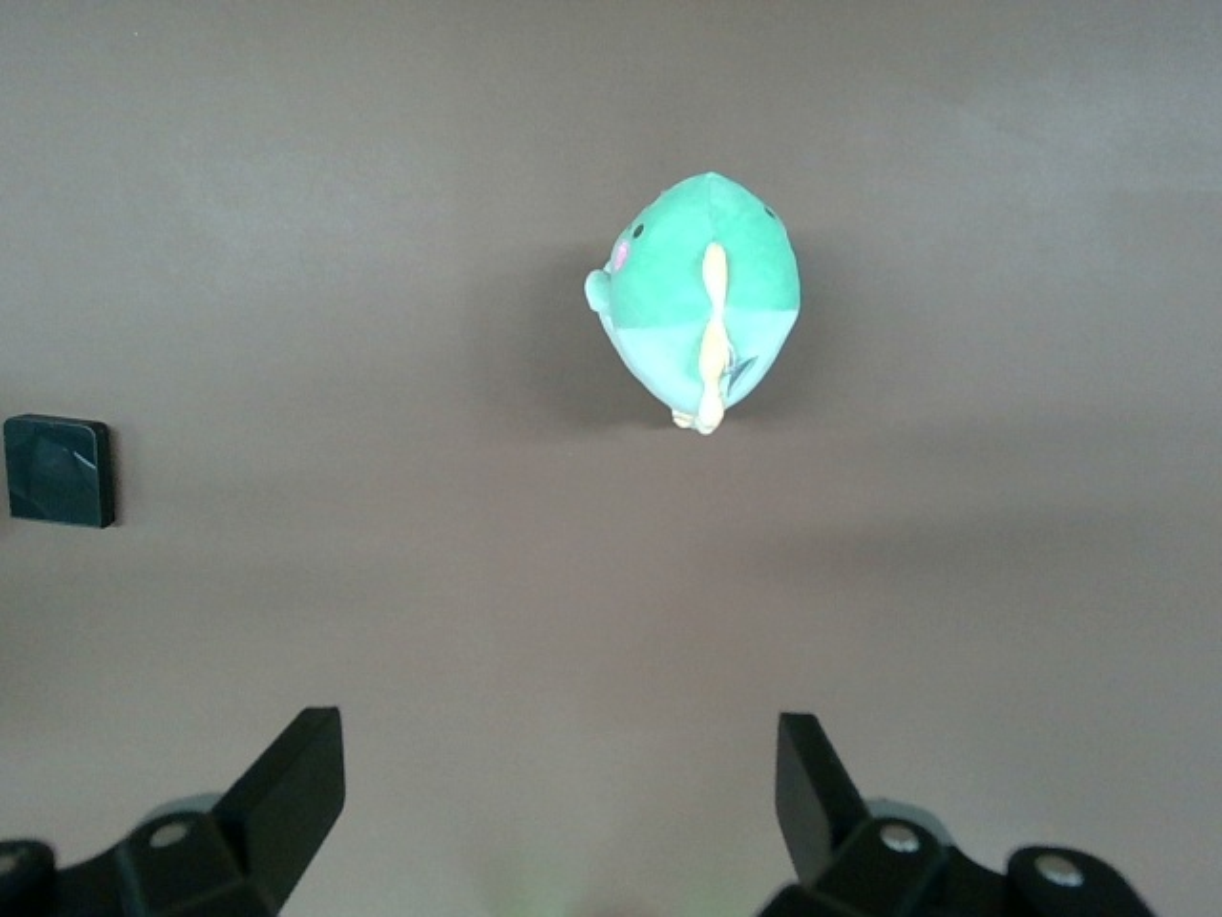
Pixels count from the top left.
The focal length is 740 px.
how wide would u say the green plush dinosaur is
Answer: 11.1 centimetres.
